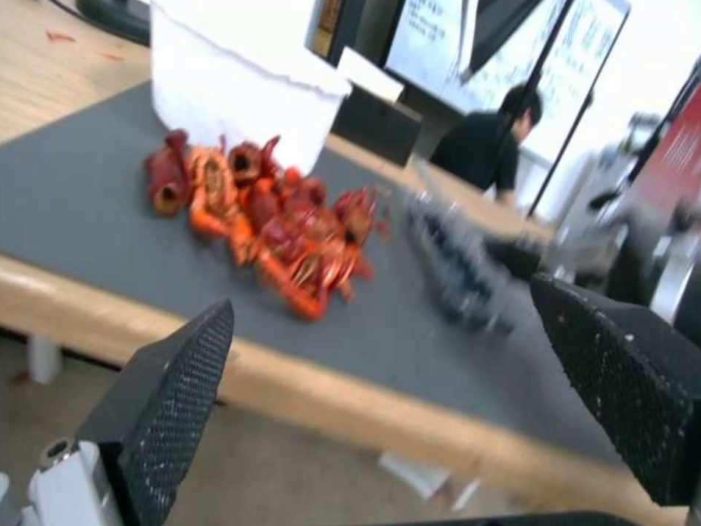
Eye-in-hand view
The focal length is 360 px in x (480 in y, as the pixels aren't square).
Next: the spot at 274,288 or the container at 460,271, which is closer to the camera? Closer: the spot at 274,288
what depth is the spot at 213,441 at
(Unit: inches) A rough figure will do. 41 in, roughly.
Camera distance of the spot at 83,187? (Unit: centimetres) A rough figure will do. Somewhere near 25 cm.
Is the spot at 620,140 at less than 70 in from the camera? Nope.
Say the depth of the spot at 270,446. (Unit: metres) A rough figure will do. 1.09 m.
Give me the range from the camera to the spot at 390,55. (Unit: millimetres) About 2404 mm.
